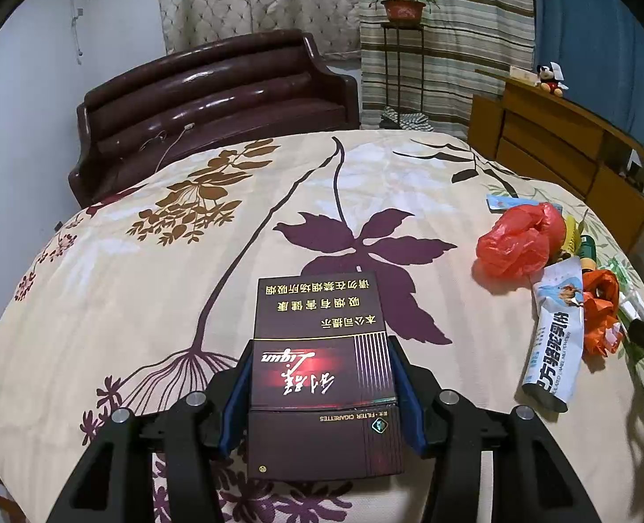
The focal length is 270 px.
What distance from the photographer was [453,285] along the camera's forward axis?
157 millimetres

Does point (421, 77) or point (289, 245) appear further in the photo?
point (421, 77)

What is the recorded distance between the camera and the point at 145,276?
186 mm

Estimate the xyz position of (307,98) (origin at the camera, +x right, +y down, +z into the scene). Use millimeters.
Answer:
(-110, -1225, 1776)

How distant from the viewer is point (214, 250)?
0.201 metres

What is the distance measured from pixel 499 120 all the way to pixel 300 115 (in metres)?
1.229

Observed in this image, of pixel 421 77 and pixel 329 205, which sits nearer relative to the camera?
pixel 329 205

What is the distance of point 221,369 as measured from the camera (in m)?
0.129

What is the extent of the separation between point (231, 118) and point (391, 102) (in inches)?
46.85

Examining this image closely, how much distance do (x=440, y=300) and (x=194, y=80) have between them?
2.120 metres

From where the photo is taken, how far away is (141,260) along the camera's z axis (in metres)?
0.202

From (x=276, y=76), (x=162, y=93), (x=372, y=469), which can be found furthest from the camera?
(x=276, y=76)

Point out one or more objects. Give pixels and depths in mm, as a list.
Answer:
- cigarette pack [322, 370]: 94 mm

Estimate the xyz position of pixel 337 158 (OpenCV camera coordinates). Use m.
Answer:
(0.019, -0.132, 0.330)

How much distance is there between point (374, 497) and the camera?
80mm

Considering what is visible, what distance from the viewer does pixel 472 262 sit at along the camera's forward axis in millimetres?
170

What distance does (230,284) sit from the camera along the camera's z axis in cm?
17.3

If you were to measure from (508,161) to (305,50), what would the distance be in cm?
168.9
